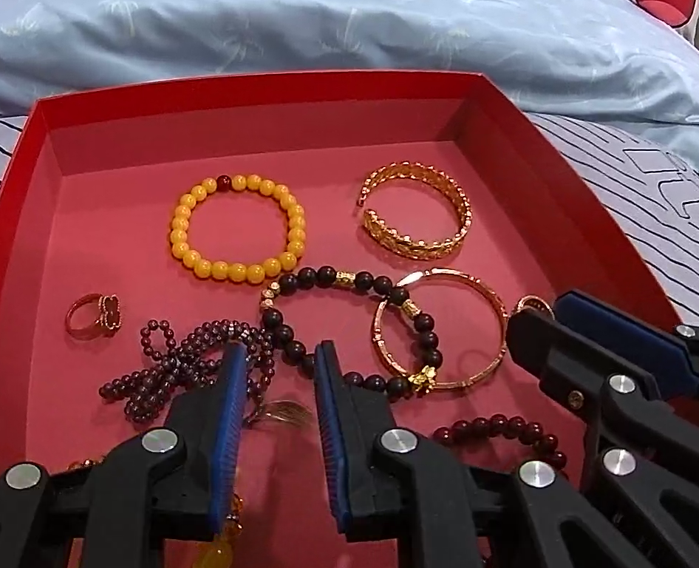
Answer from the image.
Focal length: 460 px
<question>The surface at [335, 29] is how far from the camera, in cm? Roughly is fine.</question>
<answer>31cm</answer>
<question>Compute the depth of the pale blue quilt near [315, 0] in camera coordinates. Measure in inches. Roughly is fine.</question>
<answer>12in</answer>
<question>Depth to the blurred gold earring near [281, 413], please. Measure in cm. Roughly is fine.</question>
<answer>15cm</answer>
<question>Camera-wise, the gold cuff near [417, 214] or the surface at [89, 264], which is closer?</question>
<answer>the surface at [89, 264]</answer>
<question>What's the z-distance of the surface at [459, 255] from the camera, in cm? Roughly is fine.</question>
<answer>21cm</answer>
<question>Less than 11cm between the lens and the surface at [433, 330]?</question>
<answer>no</answer>
